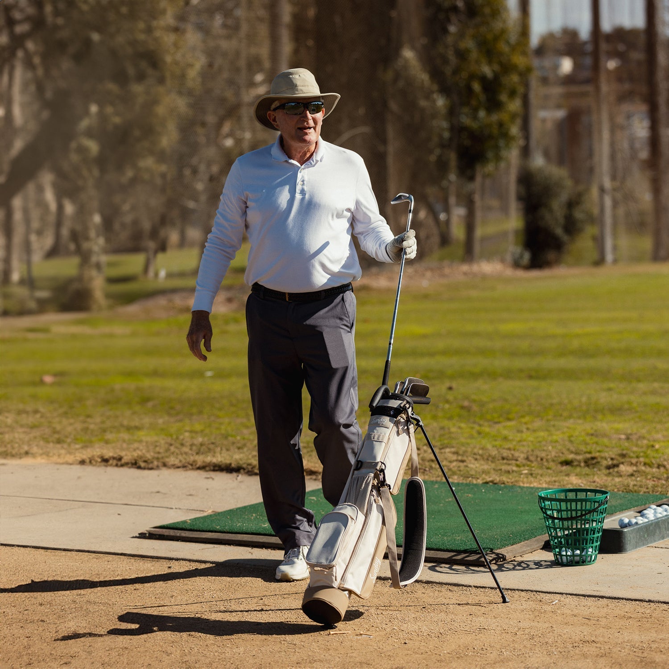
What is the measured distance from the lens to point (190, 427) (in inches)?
771

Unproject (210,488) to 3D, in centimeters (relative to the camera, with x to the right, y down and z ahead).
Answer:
(-80, 99, 1436)

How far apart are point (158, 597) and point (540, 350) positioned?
1933cm

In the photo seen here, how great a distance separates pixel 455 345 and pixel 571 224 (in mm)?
31981

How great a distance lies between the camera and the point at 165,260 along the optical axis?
131 feet

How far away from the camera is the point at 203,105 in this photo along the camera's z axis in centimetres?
4000

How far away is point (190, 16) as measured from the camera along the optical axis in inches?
1578

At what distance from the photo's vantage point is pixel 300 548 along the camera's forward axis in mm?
10109

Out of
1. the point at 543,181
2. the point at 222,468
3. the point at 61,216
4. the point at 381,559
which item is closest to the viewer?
the point at 381,559

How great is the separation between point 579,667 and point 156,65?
32.7m

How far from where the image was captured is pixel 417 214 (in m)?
51.7

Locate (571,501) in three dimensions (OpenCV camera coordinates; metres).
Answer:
(1.07, 0.76, 10.05)

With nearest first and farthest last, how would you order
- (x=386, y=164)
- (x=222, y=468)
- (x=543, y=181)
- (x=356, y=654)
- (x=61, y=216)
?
(x=356, y=654), (x=222, y=468), (x=61, y=216), (x=386, y=164), (x=543, y=181)

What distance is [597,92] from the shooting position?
6397cm

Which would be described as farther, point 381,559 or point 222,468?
point 222,468

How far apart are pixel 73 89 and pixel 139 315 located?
414cm

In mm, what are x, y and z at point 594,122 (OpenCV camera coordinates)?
(7488, -6102, 63875)

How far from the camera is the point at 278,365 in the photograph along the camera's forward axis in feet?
32.7

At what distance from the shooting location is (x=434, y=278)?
50594mm

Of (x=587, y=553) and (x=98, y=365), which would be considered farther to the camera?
(x=98, y=365)

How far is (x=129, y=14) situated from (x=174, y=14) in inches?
44.2

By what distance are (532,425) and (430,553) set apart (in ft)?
26.6

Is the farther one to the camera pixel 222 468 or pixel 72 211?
pixel 72 211
